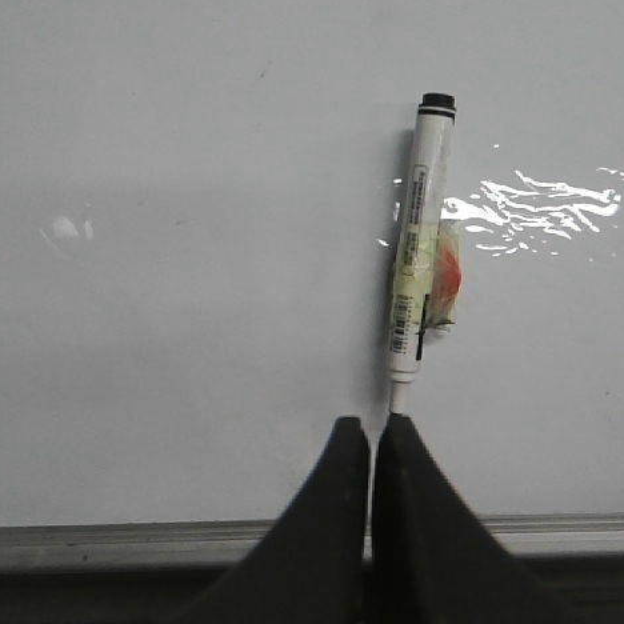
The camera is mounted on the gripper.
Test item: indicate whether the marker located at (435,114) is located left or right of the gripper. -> For the marker located at (435,114), it's right.
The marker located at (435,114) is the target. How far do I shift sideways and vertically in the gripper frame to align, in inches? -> Move 1.0 inches to the right and 1.7 inches up.
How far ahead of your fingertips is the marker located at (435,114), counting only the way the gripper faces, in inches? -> Approximately 6.1 inches.
